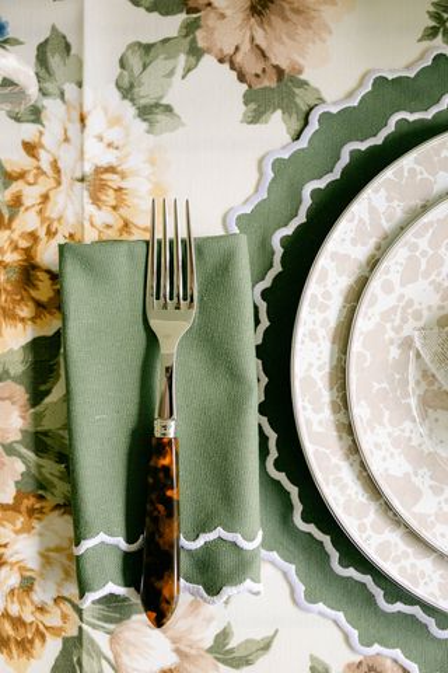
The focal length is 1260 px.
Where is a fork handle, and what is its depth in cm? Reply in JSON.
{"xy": [161, 533], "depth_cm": 63.5}
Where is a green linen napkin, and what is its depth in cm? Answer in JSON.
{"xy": [130, 412], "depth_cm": 65.2}
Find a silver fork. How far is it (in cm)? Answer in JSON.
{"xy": [165, 439], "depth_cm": 63.9}
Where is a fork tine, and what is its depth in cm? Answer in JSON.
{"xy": [191, 258], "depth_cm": 64.8}
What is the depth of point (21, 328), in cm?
68.5
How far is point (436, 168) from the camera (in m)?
0.669
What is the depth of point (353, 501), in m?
0.665
